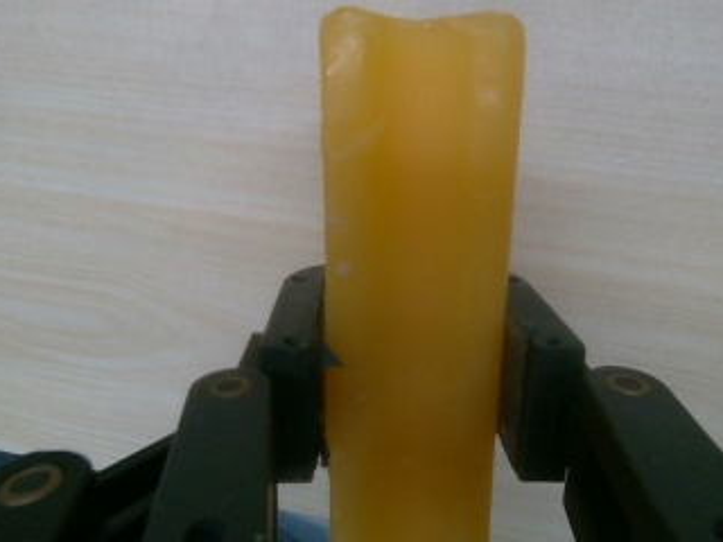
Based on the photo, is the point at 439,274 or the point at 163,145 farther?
the point at 163,145

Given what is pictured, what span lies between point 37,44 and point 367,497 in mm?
174

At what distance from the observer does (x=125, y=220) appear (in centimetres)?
17.2

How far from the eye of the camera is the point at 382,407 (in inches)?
3.24

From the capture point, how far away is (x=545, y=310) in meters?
0.084

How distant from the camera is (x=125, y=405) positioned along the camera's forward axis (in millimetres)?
190

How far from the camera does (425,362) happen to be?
8.0cm

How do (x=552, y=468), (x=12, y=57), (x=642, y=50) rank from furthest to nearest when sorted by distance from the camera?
(x=12, y=57) → (x=642, y=50) → (x=552, y=468)

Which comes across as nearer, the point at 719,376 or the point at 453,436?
the point at 453,436

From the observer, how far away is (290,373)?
0.075m

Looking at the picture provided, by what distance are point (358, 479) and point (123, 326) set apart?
5.18 inches

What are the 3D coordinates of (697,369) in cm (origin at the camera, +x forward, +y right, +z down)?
(16.2, 11.1, 3.2)

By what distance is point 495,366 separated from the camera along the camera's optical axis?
0.084 meters

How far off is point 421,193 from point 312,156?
9.2 centimetres

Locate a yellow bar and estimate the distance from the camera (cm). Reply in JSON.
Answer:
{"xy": [421, 281], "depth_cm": 7.8}

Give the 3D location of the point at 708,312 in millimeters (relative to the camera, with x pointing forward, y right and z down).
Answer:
(157, 111, 13)

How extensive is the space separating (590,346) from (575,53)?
0.302ft

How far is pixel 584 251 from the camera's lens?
0.156 meters
